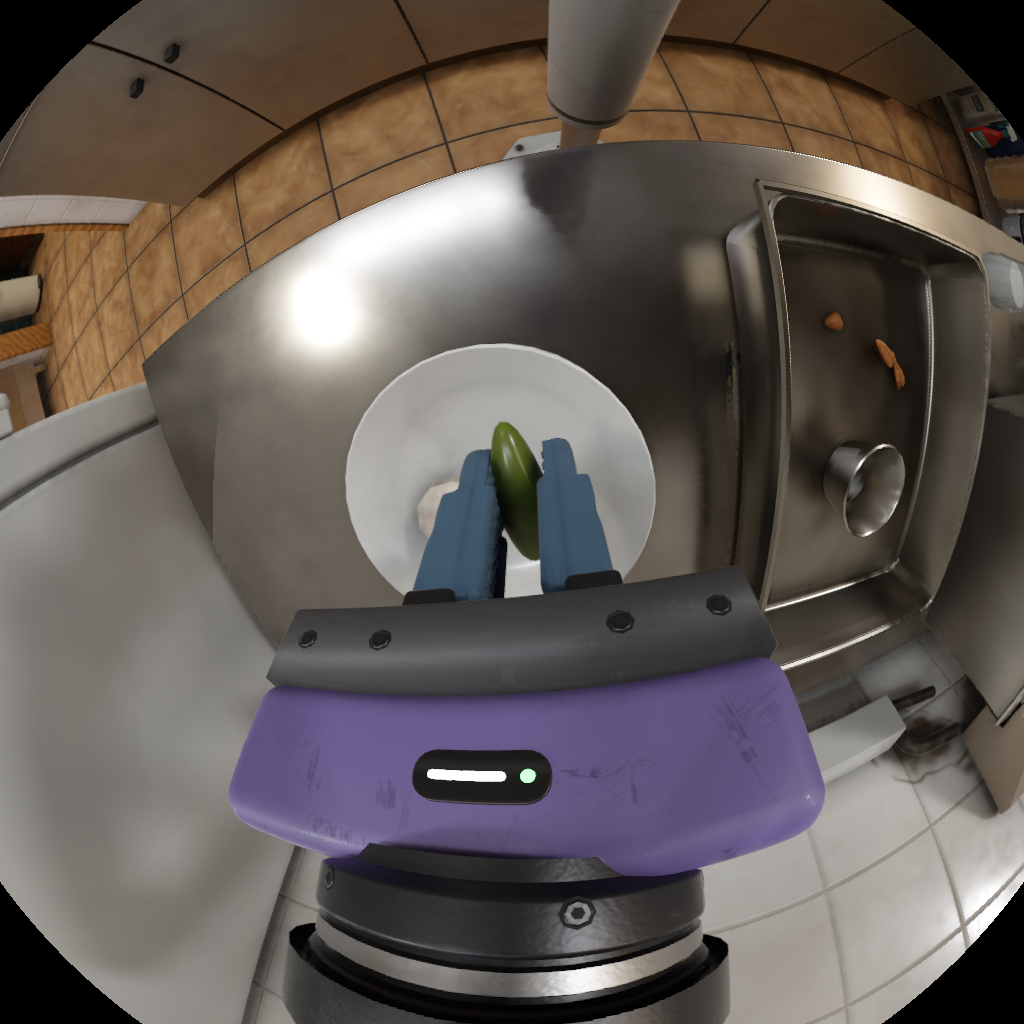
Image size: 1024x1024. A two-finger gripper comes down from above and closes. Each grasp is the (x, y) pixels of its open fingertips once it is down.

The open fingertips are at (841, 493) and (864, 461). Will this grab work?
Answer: No

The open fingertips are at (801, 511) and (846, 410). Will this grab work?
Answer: No

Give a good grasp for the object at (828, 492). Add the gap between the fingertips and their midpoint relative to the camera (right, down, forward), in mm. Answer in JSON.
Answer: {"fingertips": [[829, 523], [873, 430]], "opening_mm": 90, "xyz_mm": [286, -29, 228]}

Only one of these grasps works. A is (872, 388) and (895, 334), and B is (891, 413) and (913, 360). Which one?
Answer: A

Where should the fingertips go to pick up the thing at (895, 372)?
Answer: [[876, 375], [892, 346]]

